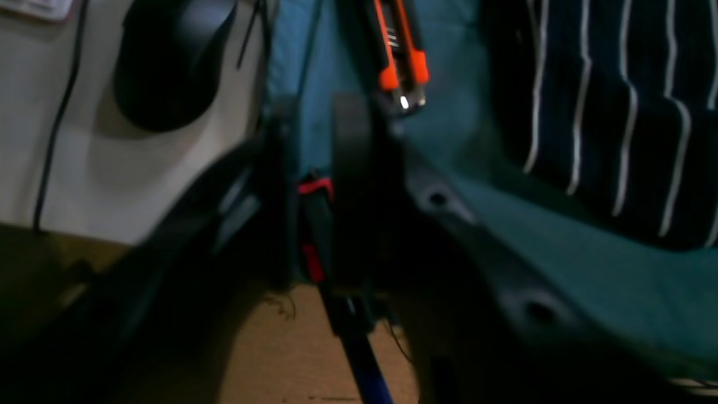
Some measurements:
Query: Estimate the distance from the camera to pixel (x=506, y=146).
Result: 29.1 centimetres.
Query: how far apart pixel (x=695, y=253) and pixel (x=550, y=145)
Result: 10.8 centimetres.
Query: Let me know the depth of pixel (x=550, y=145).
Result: 27.8 centimetres.
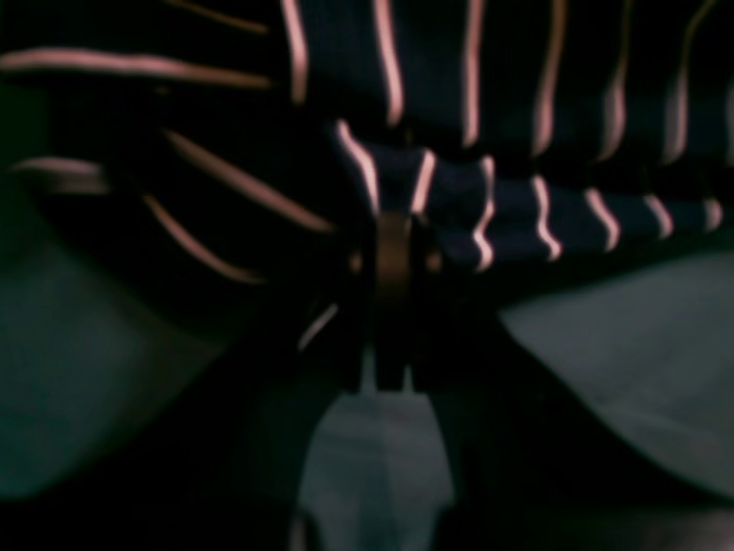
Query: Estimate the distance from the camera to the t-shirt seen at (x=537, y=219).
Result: 14.6 centimetres.
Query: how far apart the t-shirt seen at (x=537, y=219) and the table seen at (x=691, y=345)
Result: 10.5 centimetres.
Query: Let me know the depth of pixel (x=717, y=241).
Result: 18.0 centimetres.
